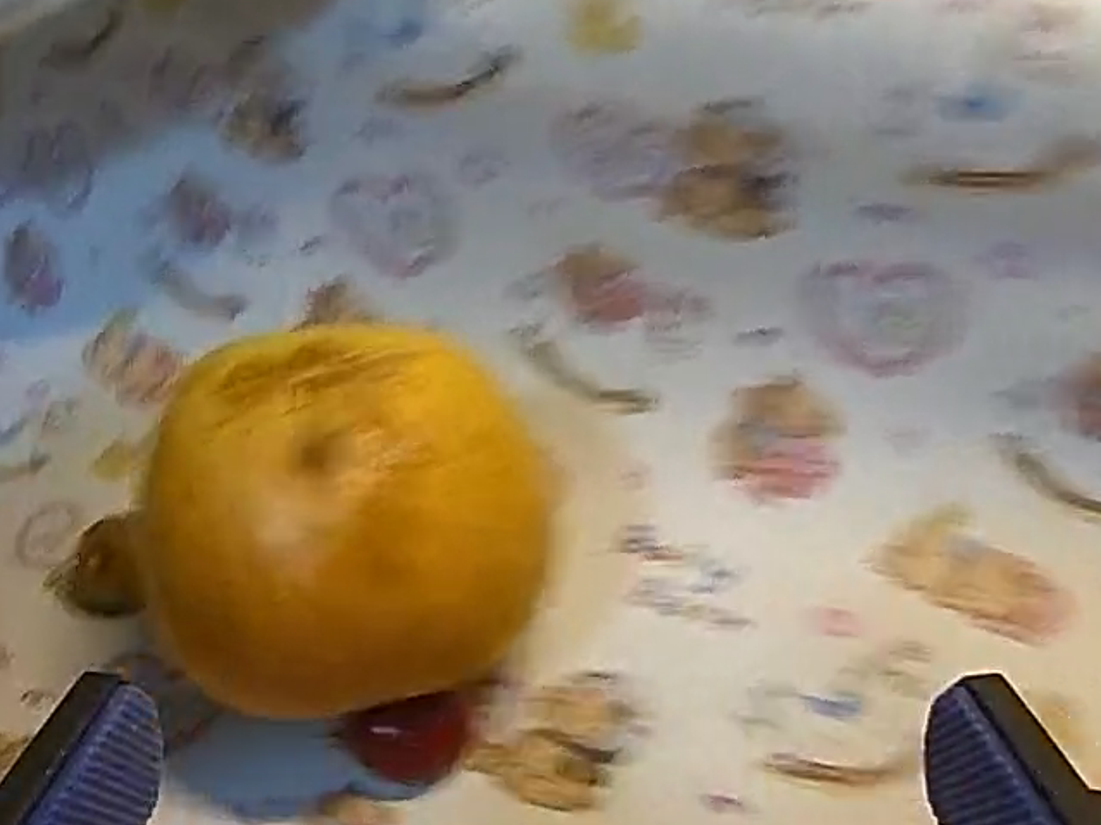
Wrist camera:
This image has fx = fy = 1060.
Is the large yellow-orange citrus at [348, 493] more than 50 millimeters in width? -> yes
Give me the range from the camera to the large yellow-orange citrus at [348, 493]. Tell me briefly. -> The large yellow-orange citrus at [348, 493] sits about 176 millimeters away.
